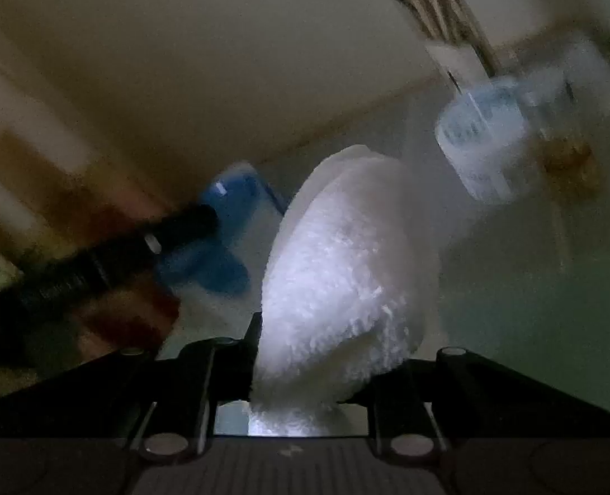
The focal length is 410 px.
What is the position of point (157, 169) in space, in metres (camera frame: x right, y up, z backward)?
(-0.279, 0.146, -0.761)

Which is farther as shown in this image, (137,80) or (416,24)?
(137,80)

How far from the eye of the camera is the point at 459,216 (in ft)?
1.07

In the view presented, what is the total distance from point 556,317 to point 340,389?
7.82 inches

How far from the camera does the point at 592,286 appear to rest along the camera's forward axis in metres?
0.21

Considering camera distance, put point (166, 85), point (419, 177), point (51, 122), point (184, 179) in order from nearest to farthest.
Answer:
point (419, 177), point (51, 122), point (166, 85), point (184, 179)

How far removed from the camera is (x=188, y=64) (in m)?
0.57

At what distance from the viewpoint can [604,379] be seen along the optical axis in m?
0.17

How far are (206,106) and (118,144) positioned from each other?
230mm

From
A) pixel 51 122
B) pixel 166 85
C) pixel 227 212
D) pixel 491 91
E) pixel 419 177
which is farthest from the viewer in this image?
pixel 166 85

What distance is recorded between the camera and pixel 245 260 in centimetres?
20.3

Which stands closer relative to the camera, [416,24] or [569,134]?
[569,134]

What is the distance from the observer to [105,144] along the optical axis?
2.424ft

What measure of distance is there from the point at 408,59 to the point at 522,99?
0.30 metres

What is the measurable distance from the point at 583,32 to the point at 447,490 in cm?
52.0

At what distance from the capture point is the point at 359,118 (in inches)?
21.93

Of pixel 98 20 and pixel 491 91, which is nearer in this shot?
pixel 491 91

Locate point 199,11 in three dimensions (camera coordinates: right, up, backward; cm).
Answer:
(-14.4, 32.1, -50.0)

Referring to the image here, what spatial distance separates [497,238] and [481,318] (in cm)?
6.6

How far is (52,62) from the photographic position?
61.0 centimetres

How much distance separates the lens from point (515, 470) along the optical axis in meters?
0.04

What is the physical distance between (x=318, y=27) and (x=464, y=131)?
28.8 centimetres

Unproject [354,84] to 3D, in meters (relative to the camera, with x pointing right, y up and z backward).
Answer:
(0.068, 0.219, -0.539)
